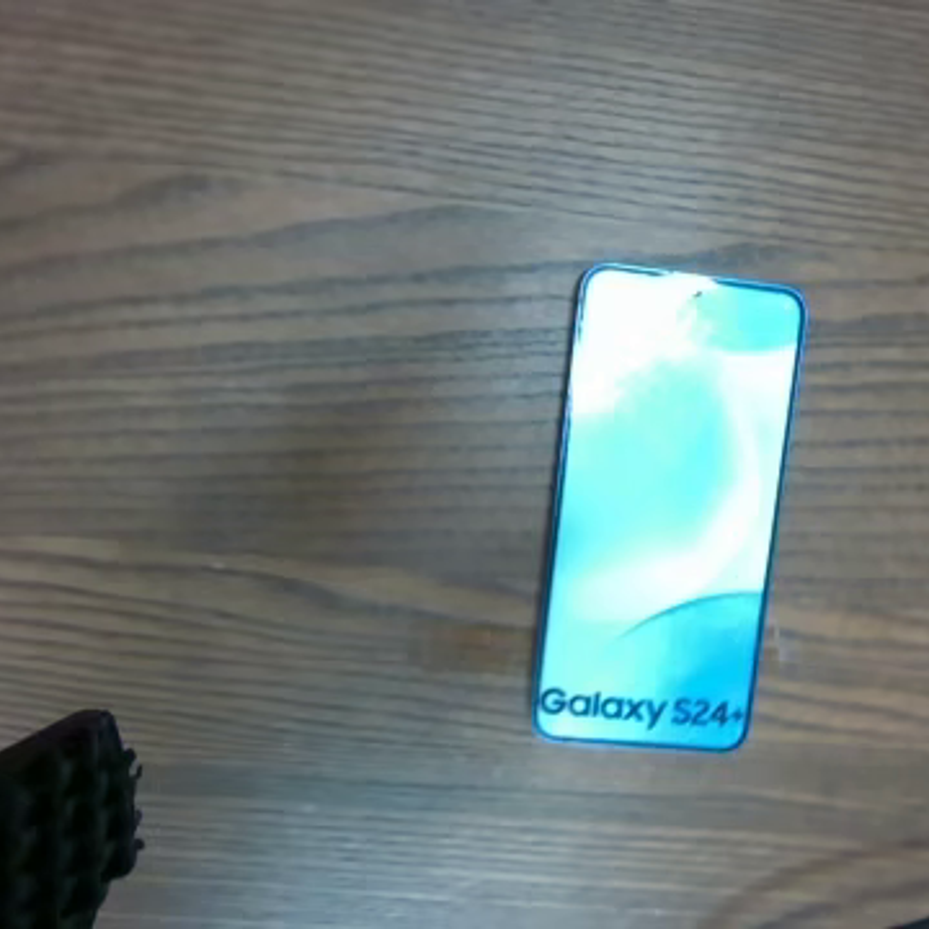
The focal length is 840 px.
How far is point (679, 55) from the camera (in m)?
0.272
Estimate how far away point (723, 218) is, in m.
0.279
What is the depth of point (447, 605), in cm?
28.2
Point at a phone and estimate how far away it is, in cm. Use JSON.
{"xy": [690, 339], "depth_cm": 27.2}
